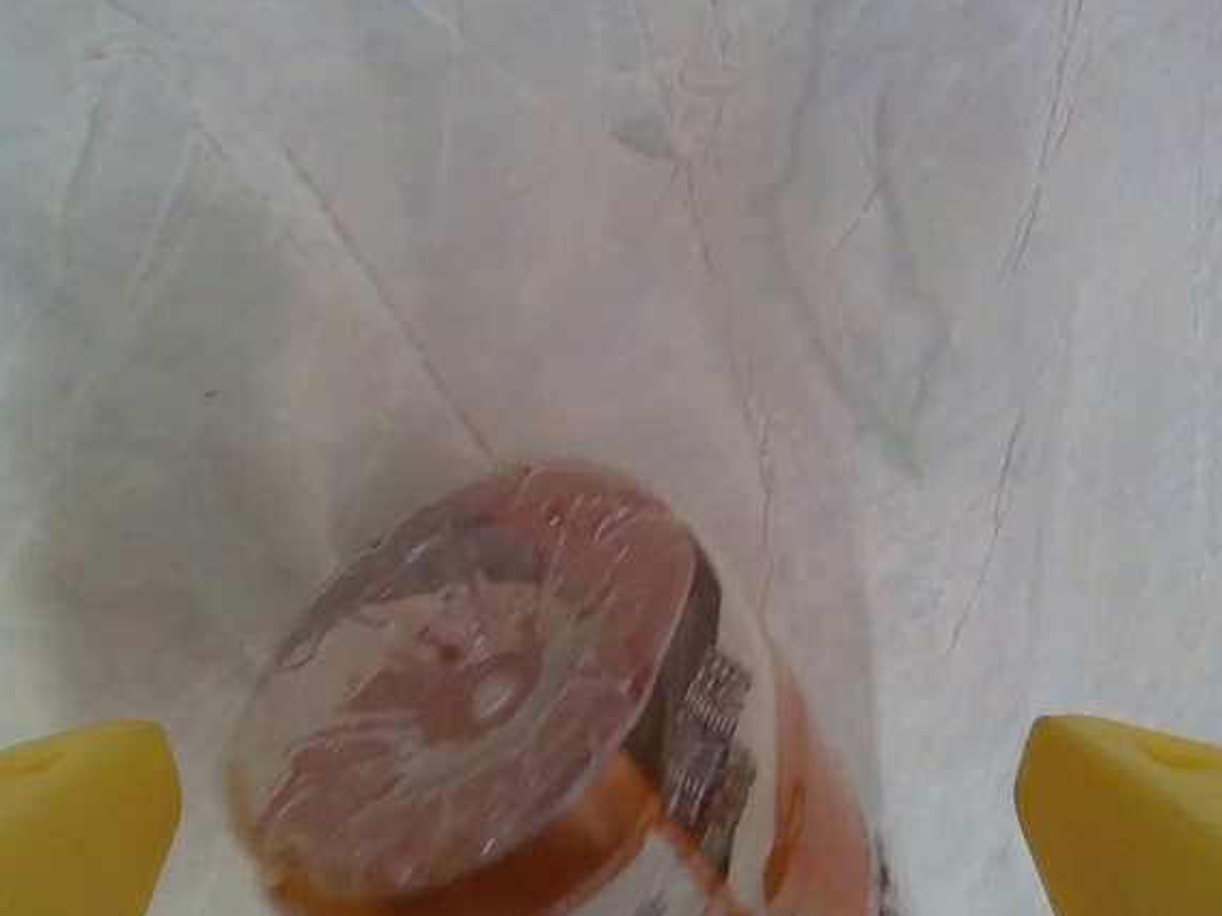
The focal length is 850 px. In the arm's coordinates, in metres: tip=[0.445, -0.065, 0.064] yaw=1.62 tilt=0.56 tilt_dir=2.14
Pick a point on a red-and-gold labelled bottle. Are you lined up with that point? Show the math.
Red-and-gold labelled bottle: pixel (526, 742)
Going straight down, the gripper lands at: (596, 764)
Error right in the picture ≈ -0.013 m
Error up in the picture ≈ 0.013 m
Picture right, in the arm's axes = (cos(yaw), sin(yaw)) = (cos(1.62), sin(1.62)) = (-0.049, 0.999)
Picture up, in the arm's axes = (-sin(yaw), cos(yaw)) = (-0.999, -0.049)
Move = error right * picture right + error up * picture up = -0.013 * (-0.049, 0.999) + 0.013 * (-0.999, -0.049) = (-0.012, -0.014) m
New position = tip + move = (0.445, -0.065) + (-0.012, -0.014) = (0.433, -0.079) m
Length of the move = sqrt((-0.012)^2 + (-0.014)^2) = 0.018 m
Lined up (within 0.02 m)? 0.018 < 0.02, so yes
